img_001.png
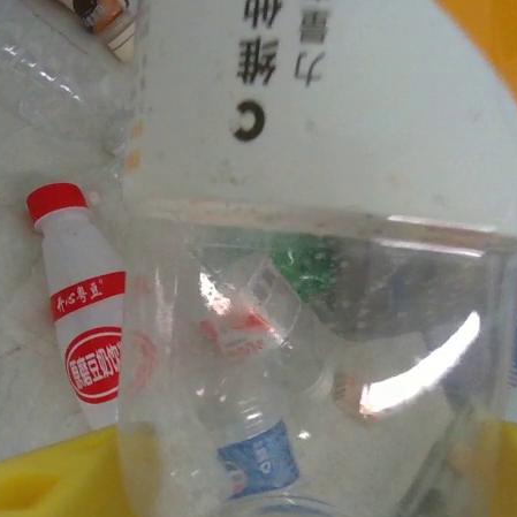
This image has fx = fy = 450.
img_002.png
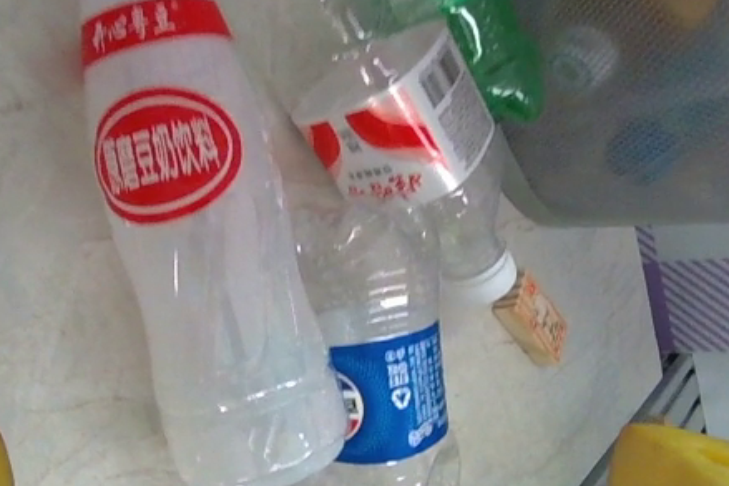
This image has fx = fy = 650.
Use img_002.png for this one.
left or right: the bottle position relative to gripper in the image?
left
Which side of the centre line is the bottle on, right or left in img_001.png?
left
